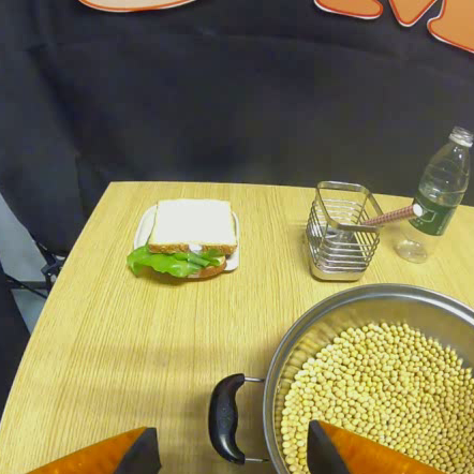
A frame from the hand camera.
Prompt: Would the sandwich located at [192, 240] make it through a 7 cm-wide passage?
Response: No

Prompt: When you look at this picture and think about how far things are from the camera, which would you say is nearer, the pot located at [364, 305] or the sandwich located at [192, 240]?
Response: pot

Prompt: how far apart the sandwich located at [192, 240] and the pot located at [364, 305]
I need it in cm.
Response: 21.2

